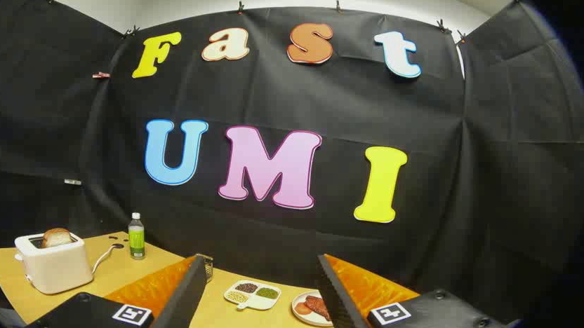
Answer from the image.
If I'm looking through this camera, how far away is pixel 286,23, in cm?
approx. 89.0 cm
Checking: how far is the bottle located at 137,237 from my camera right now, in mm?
approx. 668 mm
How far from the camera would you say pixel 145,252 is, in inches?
approx. 29.1 in
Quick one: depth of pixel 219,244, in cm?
approx. 82.2 cm
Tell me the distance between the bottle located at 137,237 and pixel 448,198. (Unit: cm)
approx. 120.4 cm
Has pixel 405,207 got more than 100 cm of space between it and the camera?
no
